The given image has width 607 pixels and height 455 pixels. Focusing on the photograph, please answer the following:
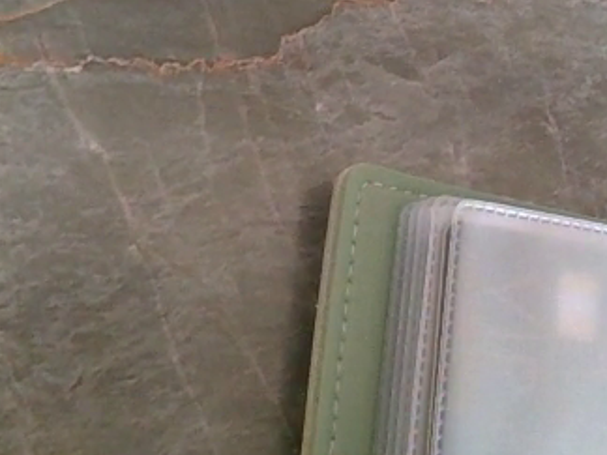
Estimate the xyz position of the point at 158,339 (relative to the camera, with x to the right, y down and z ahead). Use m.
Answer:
(-0.021, 0.017, 0.111)

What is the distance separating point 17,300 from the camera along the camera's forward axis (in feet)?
0.348

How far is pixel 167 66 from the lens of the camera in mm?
117

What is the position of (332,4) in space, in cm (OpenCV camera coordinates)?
(0.5, -3.8, 12.7)

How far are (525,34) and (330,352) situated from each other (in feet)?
0.239

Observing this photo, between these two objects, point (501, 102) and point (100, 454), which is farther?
point (501, 102)

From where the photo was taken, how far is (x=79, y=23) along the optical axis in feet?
0.373

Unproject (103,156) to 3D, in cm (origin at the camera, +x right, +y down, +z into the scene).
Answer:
(-2.9, -1.0, 11.2)

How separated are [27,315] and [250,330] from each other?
0.032 metres

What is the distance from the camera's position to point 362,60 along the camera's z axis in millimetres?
127

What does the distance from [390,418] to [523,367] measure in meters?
0.023

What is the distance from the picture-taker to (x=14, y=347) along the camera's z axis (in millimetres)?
105

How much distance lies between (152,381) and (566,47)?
0.099 meters

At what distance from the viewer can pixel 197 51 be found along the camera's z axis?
11.9cm

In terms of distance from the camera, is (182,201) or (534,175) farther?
(534,175)

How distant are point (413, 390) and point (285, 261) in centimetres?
2.9

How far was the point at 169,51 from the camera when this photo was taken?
11.7cm

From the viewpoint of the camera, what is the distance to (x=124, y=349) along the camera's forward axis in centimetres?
10.9

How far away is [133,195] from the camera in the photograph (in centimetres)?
11.3

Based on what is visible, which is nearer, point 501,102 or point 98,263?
point 98,263

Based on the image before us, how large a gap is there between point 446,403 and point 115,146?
0.208 ft
